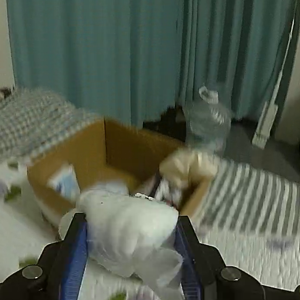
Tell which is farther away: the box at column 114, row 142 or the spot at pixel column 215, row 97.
spot at pixel column 215, row 97
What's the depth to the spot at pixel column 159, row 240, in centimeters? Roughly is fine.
11
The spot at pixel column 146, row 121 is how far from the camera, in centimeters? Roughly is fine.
202
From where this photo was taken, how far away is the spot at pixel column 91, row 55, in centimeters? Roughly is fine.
127
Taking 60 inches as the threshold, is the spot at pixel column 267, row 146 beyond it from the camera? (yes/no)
Yes.
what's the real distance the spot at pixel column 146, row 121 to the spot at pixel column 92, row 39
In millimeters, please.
890
